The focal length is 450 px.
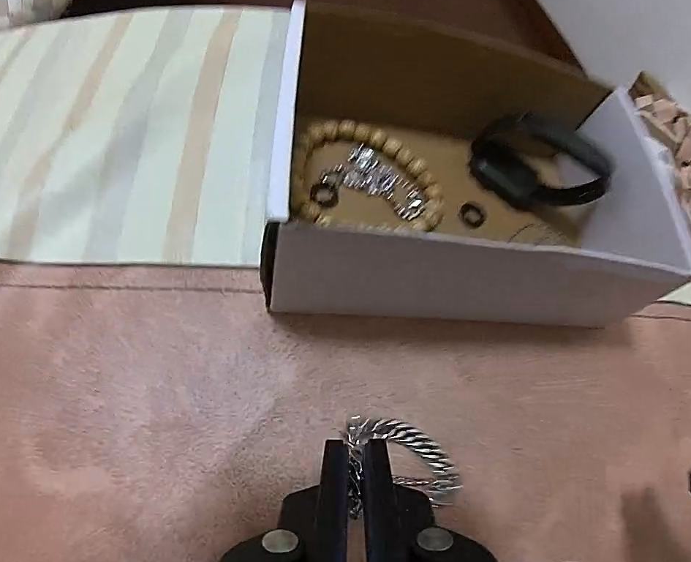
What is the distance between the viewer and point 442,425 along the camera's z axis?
7.07 inches

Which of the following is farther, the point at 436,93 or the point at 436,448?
the point at 436,93

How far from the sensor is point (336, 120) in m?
0.238

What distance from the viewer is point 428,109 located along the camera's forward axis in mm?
233

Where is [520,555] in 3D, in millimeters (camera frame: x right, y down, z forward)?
(78, 119, 160)

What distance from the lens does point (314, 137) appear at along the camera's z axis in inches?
8.73

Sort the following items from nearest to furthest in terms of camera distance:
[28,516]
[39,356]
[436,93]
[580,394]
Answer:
[28,516] < [39,356] < [580,394] < [436,93]

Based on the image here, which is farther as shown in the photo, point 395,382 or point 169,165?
point 169,165

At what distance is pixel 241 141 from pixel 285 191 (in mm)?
112

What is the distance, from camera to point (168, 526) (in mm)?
141

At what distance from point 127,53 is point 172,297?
180 millimetres

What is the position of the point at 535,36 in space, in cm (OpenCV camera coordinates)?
(61.2, -82.3, 122.8)

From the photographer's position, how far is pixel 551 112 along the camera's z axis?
0.747 ft

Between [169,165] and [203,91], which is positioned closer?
[169,165]

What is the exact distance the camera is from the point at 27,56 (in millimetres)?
229

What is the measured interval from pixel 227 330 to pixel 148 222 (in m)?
0.066

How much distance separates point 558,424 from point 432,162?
0.498 ft

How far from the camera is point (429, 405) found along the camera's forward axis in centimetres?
18.2

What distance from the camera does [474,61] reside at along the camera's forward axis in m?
0.202

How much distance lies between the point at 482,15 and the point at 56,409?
149.8cm

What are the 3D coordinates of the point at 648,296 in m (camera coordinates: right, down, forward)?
(0.142, 0.003, 0.177)

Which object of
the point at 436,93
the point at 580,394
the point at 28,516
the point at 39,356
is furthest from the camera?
the point at 436,93

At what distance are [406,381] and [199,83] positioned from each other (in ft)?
0.655
